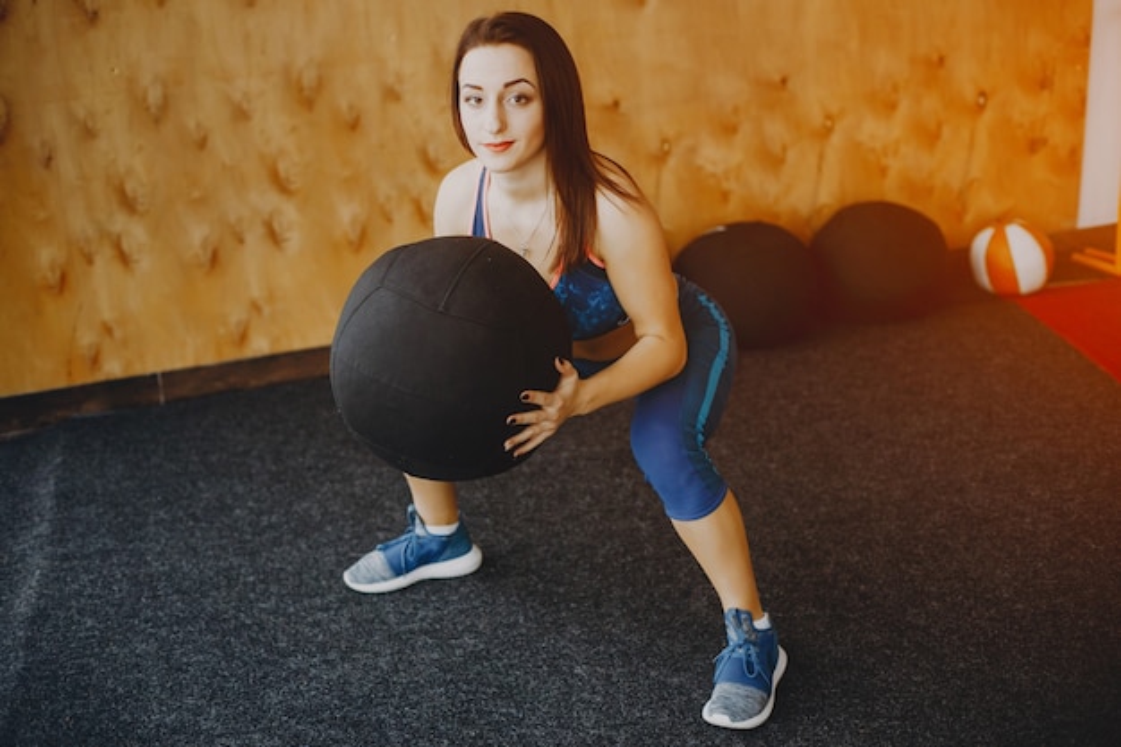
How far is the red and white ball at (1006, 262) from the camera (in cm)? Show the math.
Opposite edges: (968, 257), (1054, 257)
Physical size ≈ 26.7 cm
Apparent size = 1054 - 968 = 86 px
Focal length ≈ 1140 px
Distance from the camera = focal length * physical size / apparent size = 1140 * 26.7 / 86 = 353.9 cm
